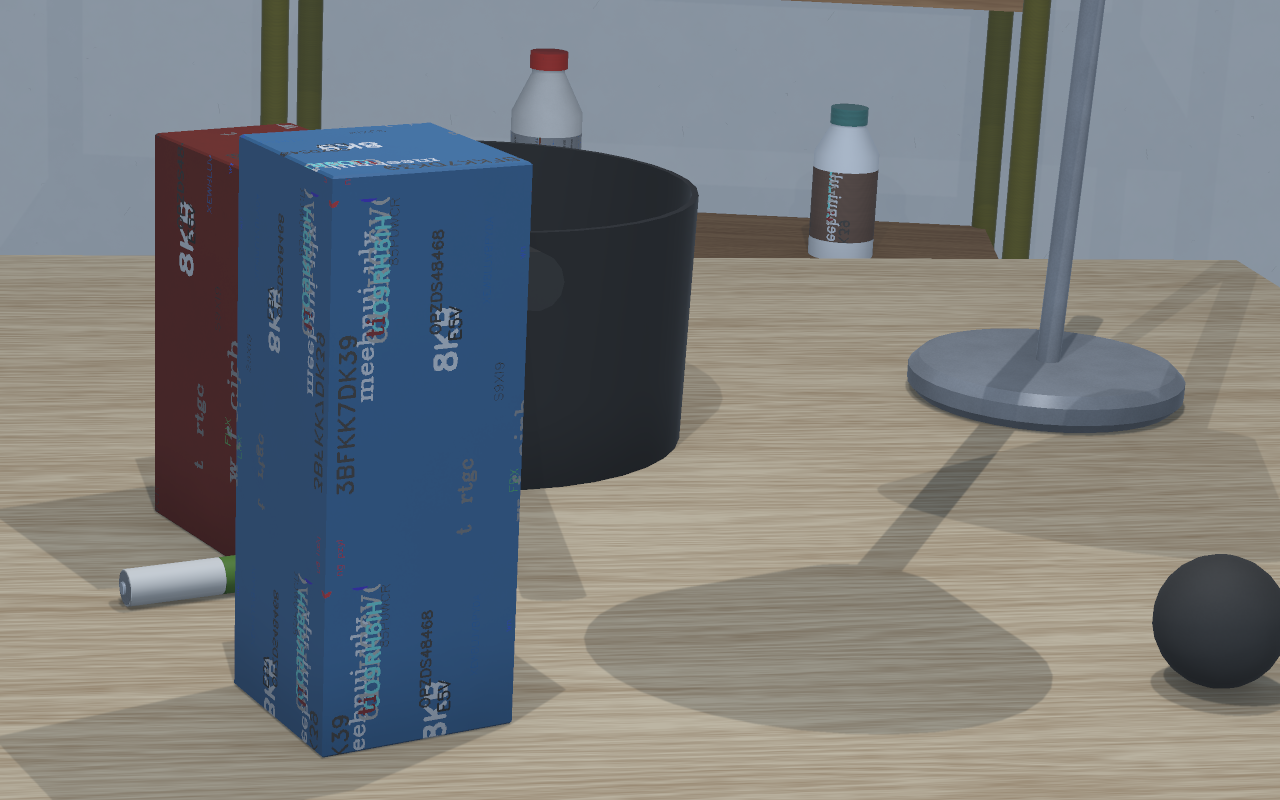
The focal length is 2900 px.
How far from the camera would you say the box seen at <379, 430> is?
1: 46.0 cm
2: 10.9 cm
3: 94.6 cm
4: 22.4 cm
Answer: 3: 94.6 cm
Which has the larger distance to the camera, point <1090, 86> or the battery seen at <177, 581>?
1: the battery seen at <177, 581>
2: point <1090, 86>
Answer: 2: point <1090, 86>
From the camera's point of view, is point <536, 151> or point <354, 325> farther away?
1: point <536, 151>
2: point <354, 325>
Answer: 1: point <536, 151>
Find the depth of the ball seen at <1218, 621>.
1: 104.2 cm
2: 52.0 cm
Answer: 1: 104.2 cm
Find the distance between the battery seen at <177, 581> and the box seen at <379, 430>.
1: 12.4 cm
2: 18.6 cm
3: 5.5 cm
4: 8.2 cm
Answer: 2: 18.6 cm
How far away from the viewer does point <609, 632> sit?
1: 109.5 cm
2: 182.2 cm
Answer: 1: 109.5 cm
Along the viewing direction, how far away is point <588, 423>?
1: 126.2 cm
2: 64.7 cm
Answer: 1: 126.2 cm
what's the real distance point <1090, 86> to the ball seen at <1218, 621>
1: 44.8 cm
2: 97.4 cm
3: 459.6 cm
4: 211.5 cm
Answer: 1: 44.8 cm
